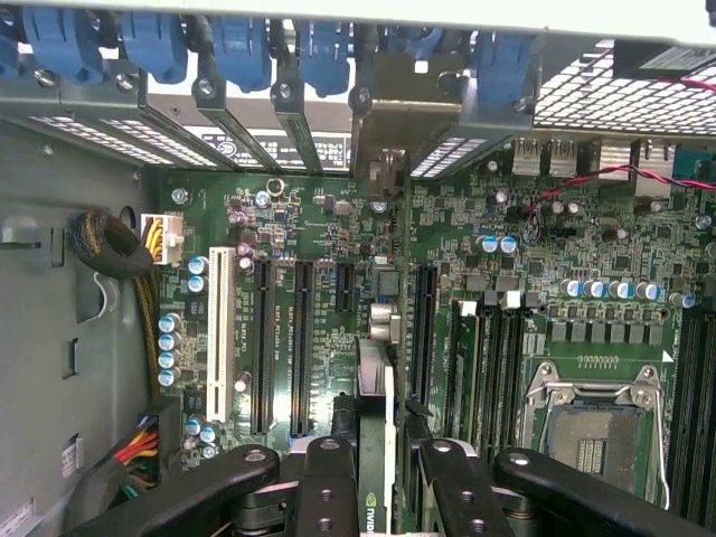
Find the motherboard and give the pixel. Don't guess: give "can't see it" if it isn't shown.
<561, 239>
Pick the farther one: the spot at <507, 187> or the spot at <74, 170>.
the spot at <507, 187>
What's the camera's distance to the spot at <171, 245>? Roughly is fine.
~21 centimeters
